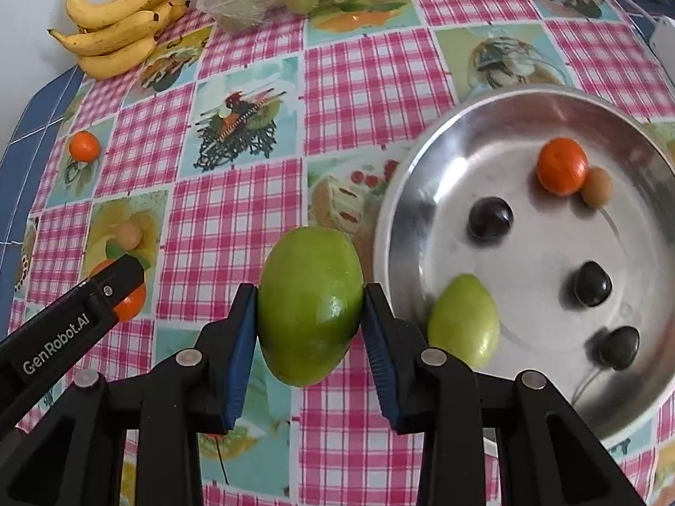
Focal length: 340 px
Input: how wide would u say the green oval fruit at (312, 284) is
Output: ~1.3 inches
Input: how far away is the green oval fruit at (312, 284) from the camera in this shot
Output: ~4.0 inches
Input: what depth is the steel bowl at
Output: ~8.3 inches
